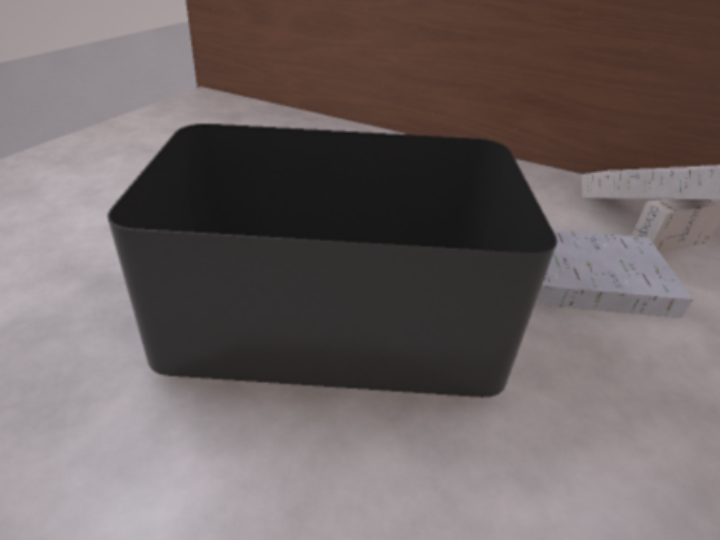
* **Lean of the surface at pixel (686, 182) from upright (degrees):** 0
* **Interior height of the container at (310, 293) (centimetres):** 15.9
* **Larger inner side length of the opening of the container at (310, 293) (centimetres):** 35.0
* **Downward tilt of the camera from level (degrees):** 35
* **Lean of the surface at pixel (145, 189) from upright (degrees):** 0
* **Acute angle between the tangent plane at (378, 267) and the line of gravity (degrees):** 0
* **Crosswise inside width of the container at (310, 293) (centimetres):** 22.5
